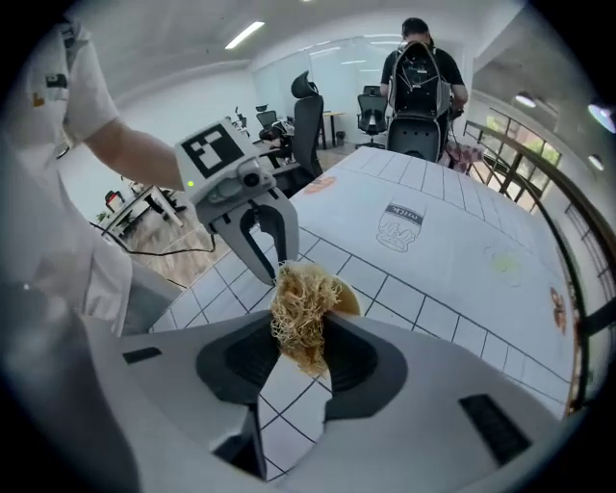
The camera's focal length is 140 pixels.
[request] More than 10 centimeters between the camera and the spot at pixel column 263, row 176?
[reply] yep
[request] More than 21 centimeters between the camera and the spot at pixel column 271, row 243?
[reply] yep
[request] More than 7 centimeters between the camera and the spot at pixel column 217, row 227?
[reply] yep
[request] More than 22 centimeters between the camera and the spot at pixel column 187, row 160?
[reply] nope
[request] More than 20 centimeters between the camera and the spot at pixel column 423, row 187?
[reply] yep
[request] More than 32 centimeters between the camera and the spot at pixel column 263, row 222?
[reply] nope
